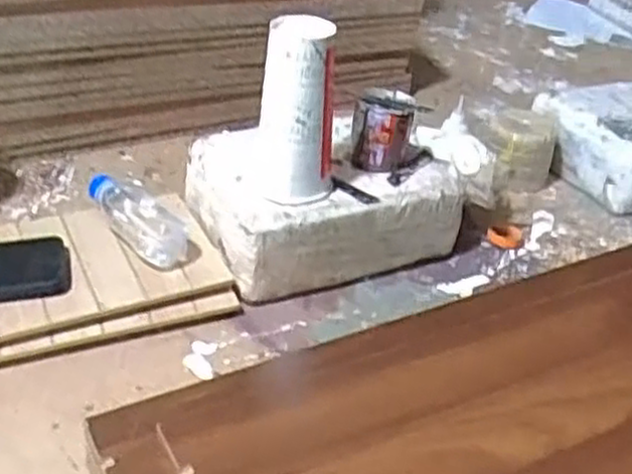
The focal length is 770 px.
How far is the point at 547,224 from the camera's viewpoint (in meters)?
1.006

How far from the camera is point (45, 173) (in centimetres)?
98.7

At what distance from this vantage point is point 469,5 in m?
1.664

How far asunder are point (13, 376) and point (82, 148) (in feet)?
1.391

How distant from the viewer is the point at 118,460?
536mm

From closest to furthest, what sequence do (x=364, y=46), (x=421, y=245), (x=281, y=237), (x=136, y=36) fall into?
(x=281, y=237) → (x=421, y=245) → (x=136, y=36) → (x=364, y=46)

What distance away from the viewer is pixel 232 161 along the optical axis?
2.750ft

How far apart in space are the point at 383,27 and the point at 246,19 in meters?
0.243

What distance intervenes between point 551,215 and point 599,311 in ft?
1.107

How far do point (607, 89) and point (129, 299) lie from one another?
0.757 metres

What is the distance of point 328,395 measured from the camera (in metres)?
0.589

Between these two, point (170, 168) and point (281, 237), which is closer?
point (281, 237)

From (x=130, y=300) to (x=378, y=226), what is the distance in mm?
264

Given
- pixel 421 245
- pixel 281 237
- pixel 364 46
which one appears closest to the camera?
pixel 281 237

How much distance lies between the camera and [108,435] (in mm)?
560

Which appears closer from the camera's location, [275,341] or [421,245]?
[275,341]

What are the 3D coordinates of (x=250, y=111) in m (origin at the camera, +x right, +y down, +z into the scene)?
(-0.098, -0.186, 1.140)

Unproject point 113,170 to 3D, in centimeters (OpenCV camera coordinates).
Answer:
(-26.9, -8.8, 102.6)

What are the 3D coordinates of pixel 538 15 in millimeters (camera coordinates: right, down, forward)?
(484, -481, 1655)

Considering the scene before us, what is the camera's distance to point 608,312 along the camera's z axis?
704 mm

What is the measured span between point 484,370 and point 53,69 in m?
0.668

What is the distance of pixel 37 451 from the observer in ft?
2.054
